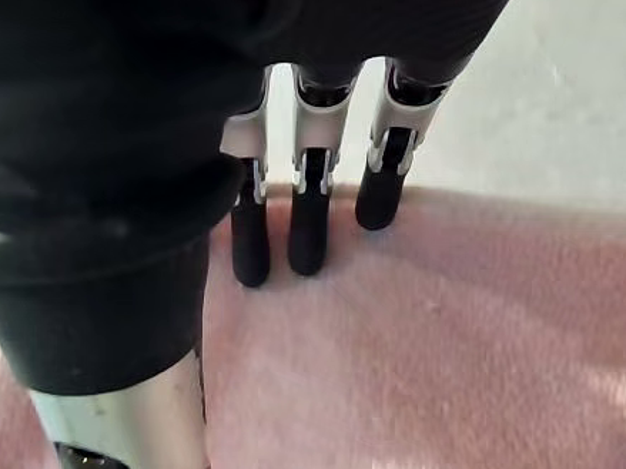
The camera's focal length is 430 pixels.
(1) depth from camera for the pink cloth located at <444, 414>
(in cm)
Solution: 14.5cm.
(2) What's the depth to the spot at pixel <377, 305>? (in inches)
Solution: 6.2in.
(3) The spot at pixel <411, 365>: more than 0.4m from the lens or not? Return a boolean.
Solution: False
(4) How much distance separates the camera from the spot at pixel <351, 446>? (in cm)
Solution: 14.6cm.
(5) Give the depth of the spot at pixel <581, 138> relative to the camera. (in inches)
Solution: 6.4in.
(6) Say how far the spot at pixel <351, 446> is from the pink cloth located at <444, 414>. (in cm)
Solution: 3.3cm.
